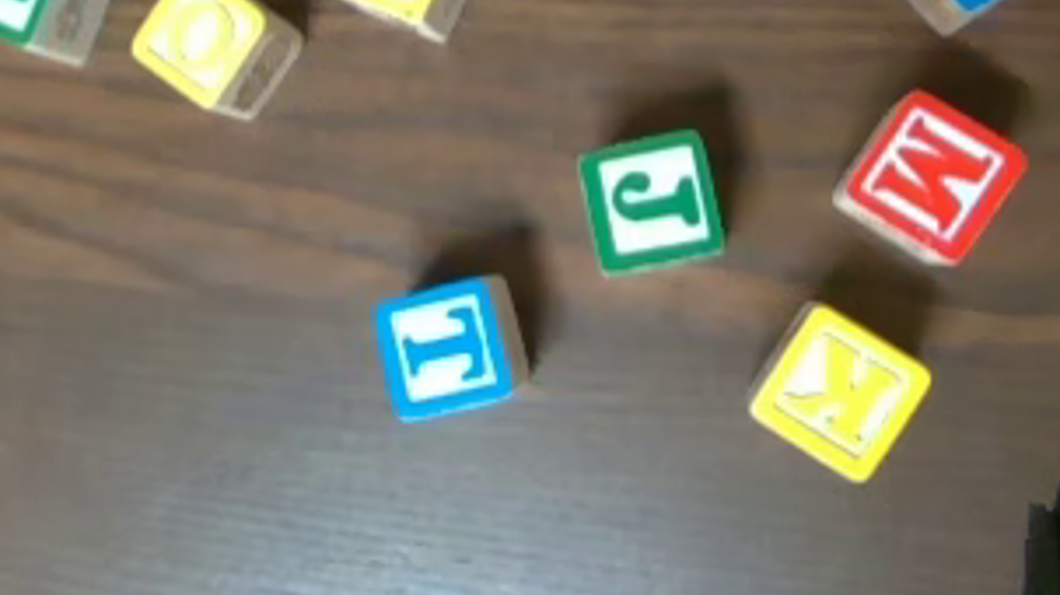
Is the yellow block near column 841, row 390 too wide to fit between the fingers when they open to 0.01 metres? Yes or no?
=> Yes
Which horizontal direction must the yellow block near column 841, row 390 itself travel to be centred in the picture?
=> Left
